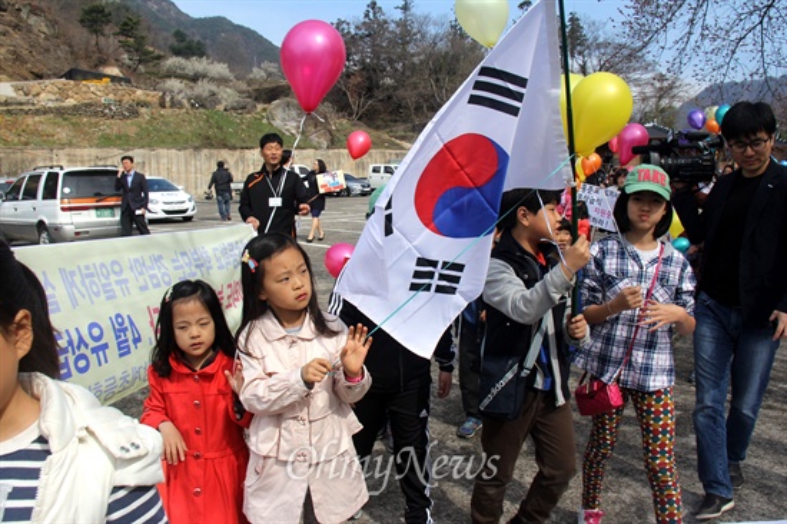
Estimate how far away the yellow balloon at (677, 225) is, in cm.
500.4
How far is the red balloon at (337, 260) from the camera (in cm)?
419.5
